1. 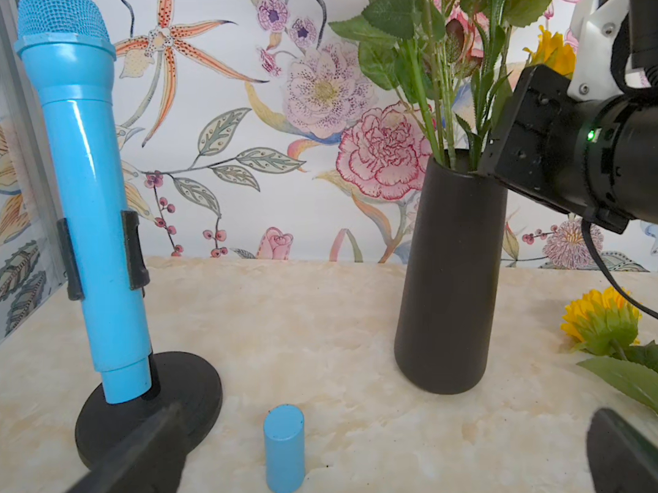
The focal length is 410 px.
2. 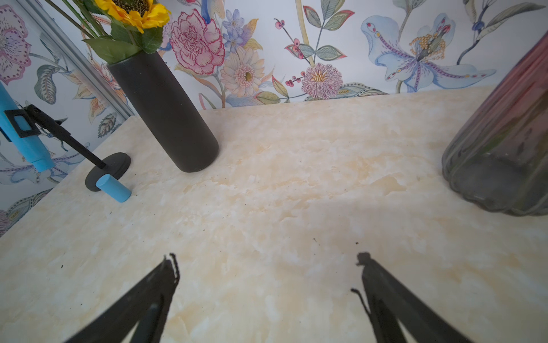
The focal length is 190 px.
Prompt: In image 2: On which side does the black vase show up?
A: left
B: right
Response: A

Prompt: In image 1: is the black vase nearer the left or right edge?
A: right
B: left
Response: A

